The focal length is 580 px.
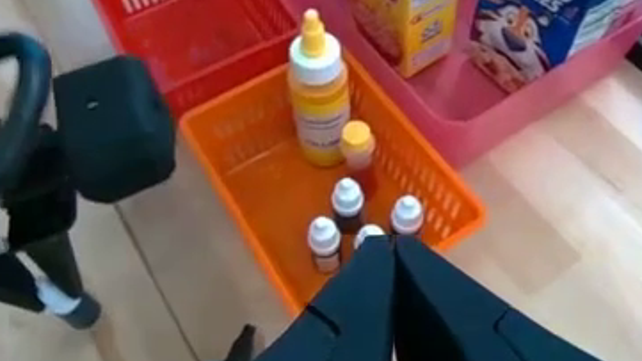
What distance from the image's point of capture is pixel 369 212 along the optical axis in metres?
0.36

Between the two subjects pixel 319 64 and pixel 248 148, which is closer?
pixel 319 64

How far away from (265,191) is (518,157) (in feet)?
0.55

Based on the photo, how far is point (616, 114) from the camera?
0.39 metres

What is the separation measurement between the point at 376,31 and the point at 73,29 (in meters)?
0.24

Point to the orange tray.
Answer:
(335, 171)

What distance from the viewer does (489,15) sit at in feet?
1.21

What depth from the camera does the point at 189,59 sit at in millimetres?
441

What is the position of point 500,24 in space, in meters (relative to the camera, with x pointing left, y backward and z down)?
(-0.116, -0.366, -0.101)

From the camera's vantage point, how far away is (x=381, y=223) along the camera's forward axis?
35.8cm

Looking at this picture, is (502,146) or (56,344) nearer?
(56,344)

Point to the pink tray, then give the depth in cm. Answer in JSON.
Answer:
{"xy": [550, 95], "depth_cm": 35.8}

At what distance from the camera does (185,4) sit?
1.542 ft

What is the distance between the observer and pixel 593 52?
343mm

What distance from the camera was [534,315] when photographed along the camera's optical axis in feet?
1.07

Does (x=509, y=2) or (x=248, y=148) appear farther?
(x=248, y=148)

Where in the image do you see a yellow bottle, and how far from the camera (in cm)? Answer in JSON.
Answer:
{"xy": [312, 80], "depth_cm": 31.0}

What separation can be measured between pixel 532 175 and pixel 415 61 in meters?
0.11

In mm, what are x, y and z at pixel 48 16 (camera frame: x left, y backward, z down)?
(222, -477, -134)

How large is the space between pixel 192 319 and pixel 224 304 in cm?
2.0
